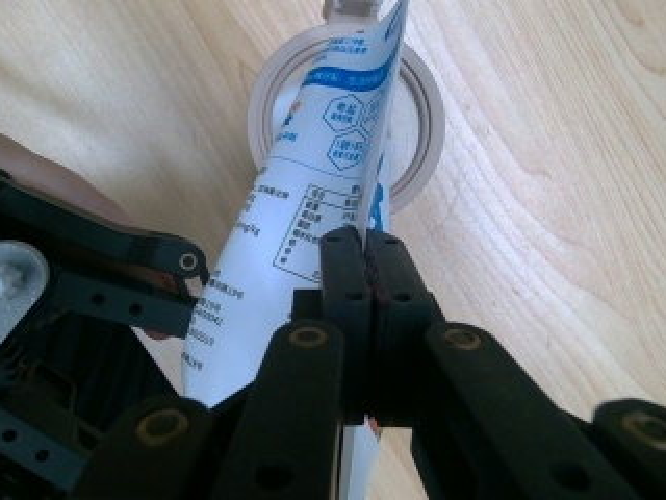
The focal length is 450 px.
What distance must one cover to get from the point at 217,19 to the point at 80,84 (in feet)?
0.282

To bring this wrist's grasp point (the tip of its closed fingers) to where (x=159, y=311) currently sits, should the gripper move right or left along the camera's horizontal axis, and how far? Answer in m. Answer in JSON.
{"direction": "left", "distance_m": 0.058}

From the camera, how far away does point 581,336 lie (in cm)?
29.7

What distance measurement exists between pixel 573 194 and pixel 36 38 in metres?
0.329

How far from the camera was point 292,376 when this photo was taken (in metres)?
0.064

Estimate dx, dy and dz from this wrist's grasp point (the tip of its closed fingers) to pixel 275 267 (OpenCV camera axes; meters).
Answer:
(-0.022, -0.003, 0.020)

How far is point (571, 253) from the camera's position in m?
0.290

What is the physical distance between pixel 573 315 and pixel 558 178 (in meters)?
0.089

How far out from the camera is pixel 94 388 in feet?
0.988

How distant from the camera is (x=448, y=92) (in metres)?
0.271

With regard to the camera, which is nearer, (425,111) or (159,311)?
(159,311)

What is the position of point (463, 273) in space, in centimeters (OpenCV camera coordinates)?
(8.1, 1.5, 28.4)

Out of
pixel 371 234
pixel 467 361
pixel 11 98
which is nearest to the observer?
pixel 467 361

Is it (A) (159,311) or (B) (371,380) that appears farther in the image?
(A) (159,311)

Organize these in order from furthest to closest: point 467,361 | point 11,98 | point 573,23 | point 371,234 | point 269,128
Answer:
point 573,23
point 11,98
point 269,128
point 371,234
point 467,361

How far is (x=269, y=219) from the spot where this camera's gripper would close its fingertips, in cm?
4.0

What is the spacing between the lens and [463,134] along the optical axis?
0.275m

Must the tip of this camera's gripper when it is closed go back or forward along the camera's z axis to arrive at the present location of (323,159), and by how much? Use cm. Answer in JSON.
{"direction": "forward", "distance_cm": 2.6}

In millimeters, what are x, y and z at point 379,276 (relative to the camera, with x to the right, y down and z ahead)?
(9, 5, 91)

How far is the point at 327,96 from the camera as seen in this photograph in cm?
14.8

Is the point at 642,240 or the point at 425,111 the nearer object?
the point at 425,111

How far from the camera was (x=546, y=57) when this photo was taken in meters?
0.275

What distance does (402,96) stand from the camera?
183 millimetres

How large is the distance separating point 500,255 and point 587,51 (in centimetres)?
13.4

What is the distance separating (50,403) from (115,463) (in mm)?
111

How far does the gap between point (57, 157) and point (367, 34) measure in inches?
7.71

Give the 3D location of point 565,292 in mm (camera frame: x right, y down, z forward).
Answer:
(148, 27, 293)
